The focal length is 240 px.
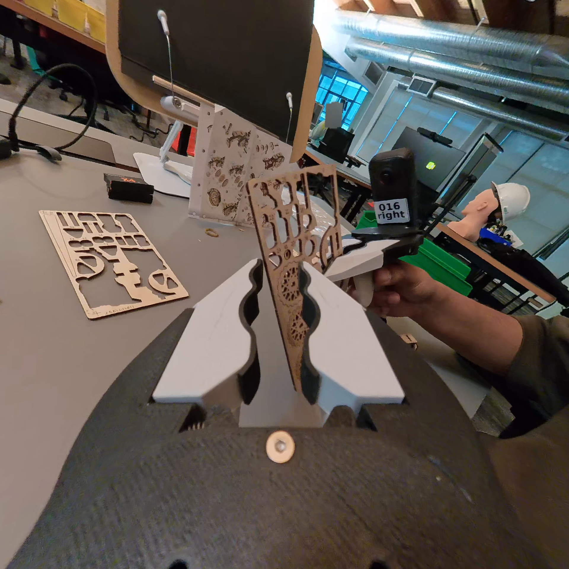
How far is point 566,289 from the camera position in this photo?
126.5cm

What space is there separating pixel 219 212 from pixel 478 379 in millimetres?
527

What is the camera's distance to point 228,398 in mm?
67

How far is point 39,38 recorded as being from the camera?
1085 mm

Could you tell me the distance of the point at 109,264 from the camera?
251 mm

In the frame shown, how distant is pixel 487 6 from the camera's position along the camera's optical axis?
338.9 centimetres

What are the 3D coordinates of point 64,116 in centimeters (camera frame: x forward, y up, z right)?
(175.2, 123.4, -161.7)

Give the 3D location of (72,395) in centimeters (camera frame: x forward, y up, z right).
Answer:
(15.8, -7.4, -14.1)

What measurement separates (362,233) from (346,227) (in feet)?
1.82

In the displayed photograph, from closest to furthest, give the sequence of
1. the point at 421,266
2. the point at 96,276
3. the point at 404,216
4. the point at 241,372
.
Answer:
the point at 241,372 → the point at 96,276 → the point at 404,216 → the point at 421,266

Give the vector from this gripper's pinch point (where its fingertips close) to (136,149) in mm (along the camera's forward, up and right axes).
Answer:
(354, 271, -313)

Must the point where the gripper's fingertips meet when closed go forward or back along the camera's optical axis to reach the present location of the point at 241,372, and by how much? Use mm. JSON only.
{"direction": "back", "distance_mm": 83}

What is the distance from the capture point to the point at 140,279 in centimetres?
25.0

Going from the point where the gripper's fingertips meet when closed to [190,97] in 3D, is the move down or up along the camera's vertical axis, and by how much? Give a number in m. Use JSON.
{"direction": "up", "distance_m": 0.253}

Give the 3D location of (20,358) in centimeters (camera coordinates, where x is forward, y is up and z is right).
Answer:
(16.1, -5.0, -17.8)

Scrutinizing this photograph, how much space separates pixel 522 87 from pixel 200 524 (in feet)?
20.49

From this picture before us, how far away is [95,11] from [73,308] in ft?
5.34

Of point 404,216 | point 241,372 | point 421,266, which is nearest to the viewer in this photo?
point 241,372

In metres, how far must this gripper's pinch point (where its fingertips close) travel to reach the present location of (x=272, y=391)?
0.14

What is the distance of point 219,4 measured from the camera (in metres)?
0.33

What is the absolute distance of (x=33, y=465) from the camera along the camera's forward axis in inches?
5.09

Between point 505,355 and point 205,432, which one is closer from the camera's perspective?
point 205,432

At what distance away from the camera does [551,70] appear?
3244 millimetres

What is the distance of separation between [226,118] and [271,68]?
0.482 feet

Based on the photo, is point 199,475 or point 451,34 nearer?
point 199,475

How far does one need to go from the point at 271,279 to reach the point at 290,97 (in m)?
0.43

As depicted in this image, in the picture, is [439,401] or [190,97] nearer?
[439,401]
